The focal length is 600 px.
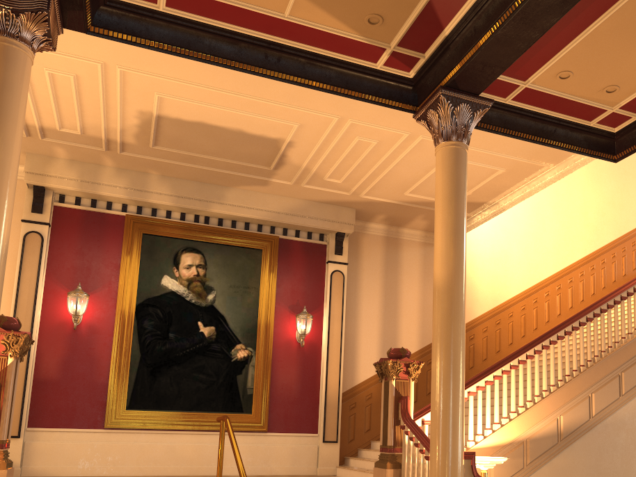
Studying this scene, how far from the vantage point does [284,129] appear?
28.5 feet

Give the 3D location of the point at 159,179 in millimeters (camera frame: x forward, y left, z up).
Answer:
(10352, 2559, 914)

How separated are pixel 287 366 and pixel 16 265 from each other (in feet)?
14.8

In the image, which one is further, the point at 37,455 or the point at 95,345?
the point at 95,345

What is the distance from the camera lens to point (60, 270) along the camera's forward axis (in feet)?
32.4

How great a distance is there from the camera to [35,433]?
9.05m

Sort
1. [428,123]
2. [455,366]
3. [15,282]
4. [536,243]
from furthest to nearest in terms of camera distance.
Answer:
1. [536,243]
2. [15,282]
3. [428,123]
4. [455,366]

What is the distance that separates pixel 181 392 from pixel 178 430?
0.62 metres

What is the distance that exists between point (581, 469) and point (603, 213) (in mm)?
7956

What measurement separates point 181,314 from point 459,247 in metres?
5.45

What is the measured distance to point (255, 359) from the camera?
10.3 m

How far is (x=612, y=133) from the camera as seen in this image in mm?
7906

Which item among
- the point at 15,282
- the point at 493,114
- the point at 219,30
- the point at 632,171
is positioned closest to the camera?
the point at 219,30

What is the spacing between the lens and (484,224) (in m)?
12.8

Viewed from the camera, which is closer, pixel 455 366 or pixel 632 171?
pixel 455 366

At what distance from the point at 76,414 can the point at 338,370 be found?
425 centimetres

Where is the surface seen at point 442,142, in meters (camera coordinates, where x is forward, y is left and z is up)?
(6.78, -1.34, 1.04)

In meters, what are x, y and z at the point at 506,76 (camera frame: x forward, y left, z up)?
(6.96, -2.08, 1.79)

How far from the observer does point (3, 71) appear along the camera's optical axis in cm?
550

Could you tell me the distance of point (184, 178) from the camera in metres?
10.4

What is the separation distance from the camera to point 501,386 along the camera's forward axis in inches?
396

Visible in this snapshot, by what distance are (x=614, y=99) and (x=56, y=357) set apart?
8.48 metres

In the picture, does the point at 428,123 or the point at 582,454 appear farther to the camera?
the point at 582,454
